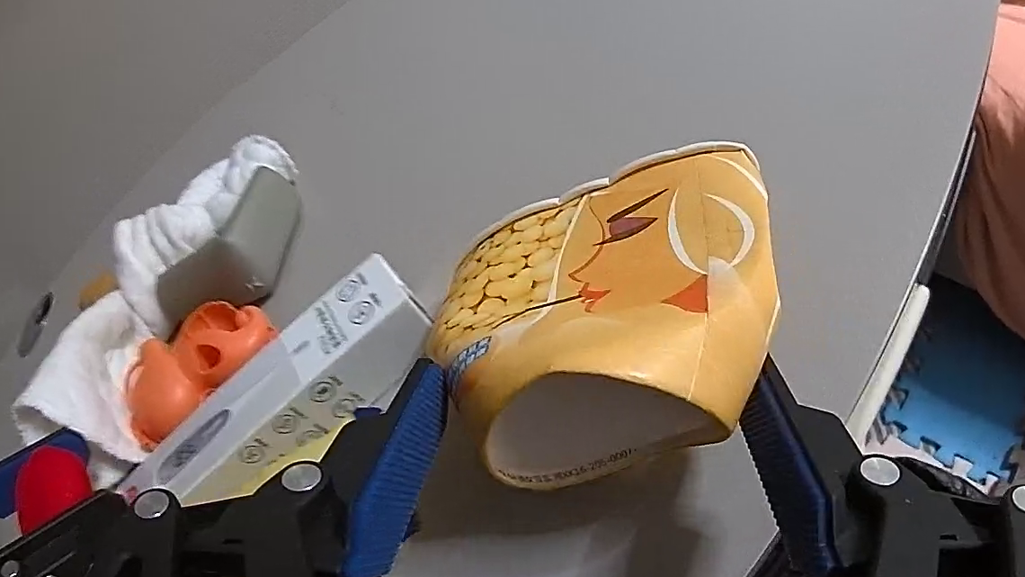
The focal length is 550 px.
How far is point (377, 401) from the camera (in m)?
0.16
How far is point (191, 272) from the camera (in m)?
0.19
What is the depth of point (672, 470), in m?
0.13
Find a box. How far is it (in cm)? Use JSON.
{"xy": [343, 357], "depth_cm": 14.8}
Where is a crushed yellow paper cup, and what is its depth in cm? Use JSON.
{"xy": [601, 333], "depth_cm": 10.0}
